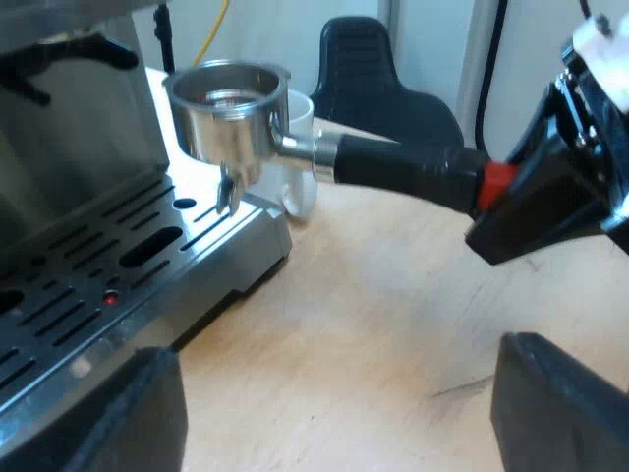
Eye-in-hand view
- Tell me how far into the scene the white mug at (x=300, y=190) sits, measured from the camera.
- 53 centimetres
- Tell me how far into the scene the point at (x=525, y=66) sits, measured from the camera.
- 135 centimetres
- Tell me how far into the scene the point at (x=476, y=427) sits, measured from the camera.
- 39 centimetres
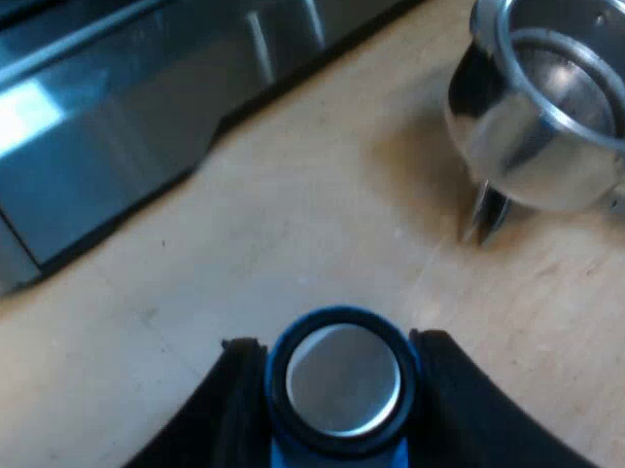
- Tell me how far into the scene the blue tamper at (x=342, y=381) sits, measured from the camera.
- 10 centimetres
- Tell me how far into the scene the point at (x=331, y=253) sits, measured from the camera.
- 20 centimetres
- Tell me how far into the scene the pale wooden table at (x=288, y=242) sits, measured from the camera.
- 20 centimetres
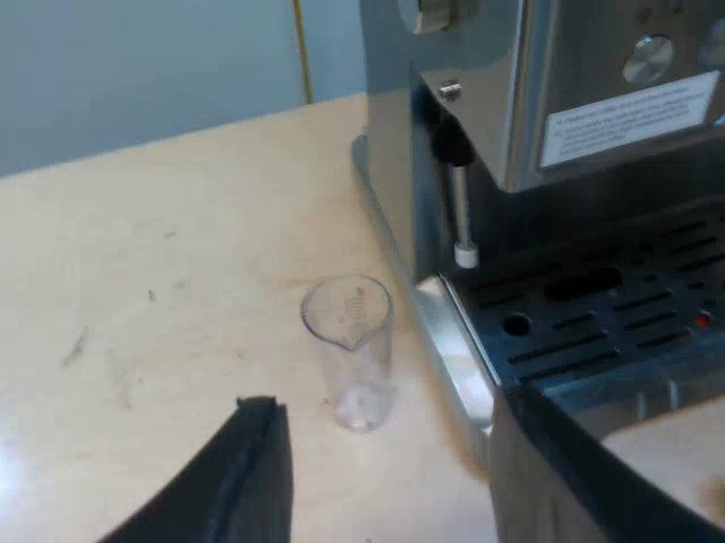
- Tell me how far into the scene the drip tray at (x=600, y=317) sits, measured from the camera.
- 44 centimetres
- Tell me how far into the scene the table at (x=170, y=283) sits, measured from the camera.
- 56 centimetres
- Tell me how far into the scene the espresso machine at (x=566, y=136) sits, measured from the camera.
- 26 centimetres
